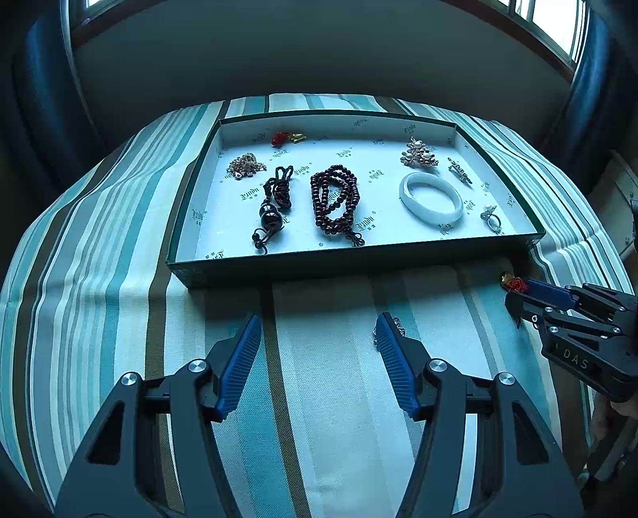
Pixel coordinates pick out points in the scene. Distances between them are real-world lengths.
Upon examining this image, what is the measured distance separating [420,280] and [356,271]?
0.168 feet

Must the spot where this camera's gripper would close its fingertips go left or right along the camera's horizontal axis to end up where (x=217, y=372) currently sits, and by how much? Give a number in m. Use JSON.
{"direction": "left", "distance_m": 0.035}

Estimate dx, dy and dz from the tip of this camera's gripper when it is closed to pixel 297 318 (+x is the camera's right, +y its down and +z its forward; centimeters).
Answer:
(-1.4, 0.4, 2.4)

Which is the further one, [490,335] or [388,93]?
[388,93]

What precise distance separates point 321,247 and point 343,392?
0.345ft

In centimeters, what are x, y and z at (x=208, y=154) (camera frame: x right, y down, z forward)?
(-11.4, -10.7, 21.9)

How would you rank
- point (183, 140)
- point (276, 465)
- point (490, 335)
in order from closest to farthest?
point (276, 465), point (490, 335), point (183, 140)

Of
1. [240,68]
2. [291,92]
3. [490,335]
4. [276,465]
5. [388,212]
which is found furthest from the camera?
[291,92]

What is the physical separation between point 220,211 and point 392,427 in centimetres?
21.2

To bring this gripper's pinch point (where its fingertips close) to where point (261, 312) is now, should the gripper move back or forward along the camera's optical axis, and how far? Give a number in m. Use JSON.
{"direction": "forward", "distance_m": 0.025}

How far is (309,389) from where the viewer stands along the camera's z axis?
5.12 inches

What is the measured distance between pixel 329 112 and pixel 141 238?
25.2cm

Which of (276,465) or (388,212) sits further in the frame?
(388,212)

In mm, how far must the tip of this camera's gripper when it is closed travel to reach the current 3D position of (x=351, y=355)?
35

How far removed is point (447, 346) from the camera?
145 millimetres

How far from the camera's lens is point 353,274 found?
0.563 ft

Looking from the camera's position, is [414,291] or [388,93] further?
[388,93]

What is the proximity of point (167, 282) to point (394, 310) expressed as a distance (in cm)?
16.9

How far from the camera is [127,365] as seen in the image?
123 millimetres

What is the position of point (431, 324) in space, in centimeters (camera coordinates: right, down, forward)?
(7.9, 4.6, 15.4)

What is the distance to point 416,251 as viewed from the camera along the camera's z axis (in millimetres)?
154

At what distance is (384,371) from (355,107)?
1.302 feet

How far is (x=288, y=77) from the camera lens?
56.3cm

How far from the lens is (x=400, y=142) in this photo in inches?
11.32

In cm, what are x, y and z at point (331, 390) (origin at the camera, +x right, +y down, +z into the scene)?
(0.8, 7.8, 13.0)

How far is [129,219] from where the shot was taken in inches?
7.86

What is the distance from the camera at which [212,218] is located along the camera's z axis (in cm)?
19.9
